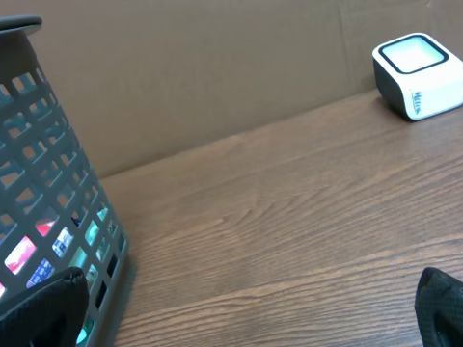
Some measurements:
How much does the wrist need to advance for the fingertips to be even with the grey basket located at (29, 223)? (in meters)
About 0.123 meters
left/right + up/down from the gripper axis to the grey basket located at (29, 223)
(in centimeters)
Left 16.3 centimeters and down 6.3 centimeters
